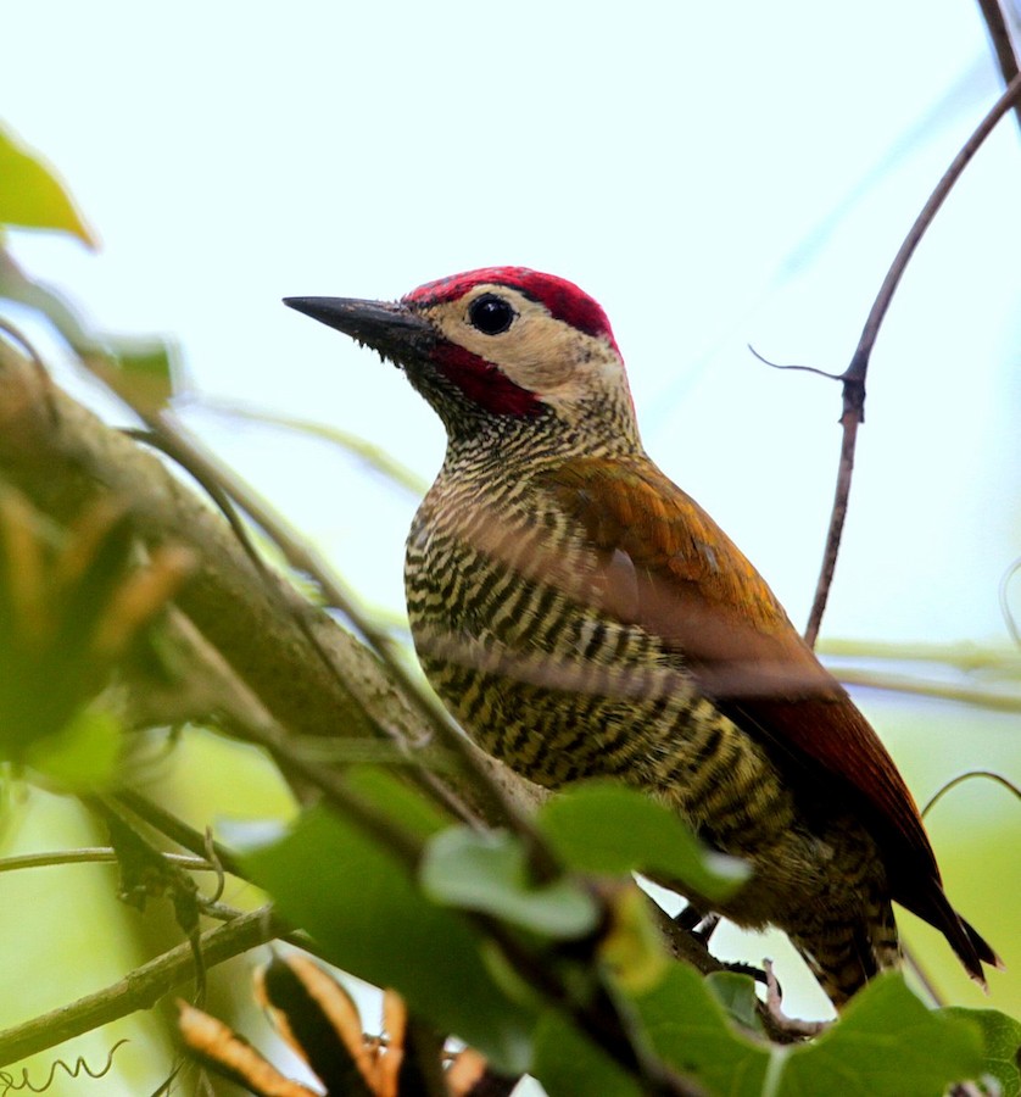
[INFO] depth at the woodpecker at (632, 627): 401 mm
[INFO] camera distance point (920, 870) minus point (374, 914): 189 mm
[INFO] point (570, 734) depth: 397 mm
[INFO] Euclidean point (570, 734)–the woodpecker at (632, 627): 23 mm
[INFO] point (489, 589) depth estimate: 405 mm
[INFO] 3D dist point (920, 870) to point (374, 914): 212 mm
